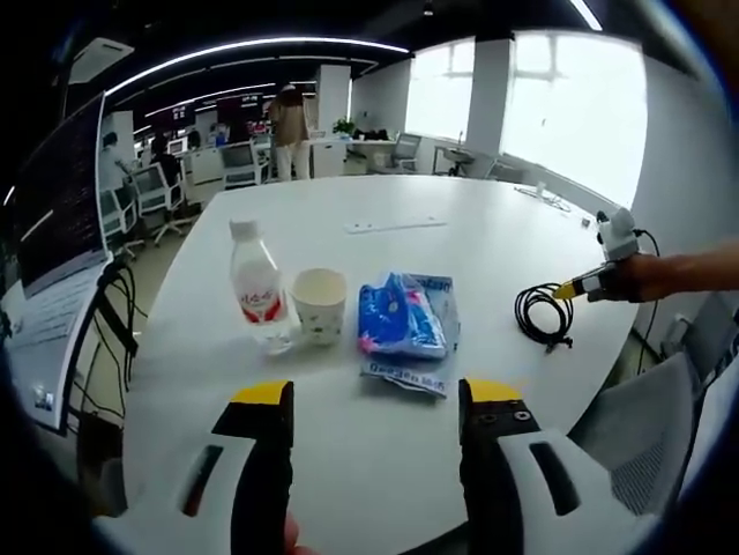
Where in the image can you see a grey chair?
(676, 434)

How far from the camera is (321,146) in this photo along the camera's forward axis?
9.072 feet

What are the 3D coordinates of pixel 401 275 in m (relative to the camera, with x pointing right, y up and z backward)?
(0.034, 0.000, -0.348)

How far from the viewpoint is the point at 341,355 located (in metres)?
0.288

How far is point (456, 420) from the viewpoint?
0.221 m

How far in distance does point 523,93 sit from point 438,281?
301.2 centimetres

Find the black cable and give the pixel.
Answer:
(540, 316)

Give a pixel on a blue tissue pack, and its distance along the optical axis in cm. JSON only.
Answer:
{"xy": [403, 320], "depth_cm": 28.7}

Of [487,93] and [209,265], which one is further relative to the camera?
[487,93]

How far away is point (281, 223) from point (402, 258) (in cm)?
33.7

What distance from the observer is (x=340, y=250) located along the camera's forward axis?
499 mm

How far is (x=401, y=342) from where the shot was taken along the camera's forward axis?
26.1 centimetres

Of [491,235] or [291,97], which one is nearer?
[491,235]

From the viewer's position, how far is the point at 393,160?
3.097 meters

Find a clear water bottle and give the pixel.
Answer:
[258, 289]

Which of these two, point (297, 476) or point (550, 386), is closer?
point (297, 476)

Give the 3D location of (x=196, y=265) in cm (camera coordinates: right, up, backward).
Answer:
(-38.7, 2.2, -42.0)

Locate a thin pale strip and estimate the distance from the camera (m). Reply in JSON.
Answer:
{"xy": [395, 224], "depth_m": 0.623}

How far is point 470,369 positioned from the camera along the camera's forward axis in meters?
0.278

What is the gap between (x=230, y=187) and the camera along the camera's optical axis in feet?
7.369

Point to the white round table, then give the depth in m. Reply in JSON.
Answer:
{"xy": [381, 428], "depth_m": 0.213}

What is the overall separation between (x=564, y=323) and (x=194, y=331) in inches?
23.69

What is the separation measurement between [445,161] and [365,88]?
14.114ft
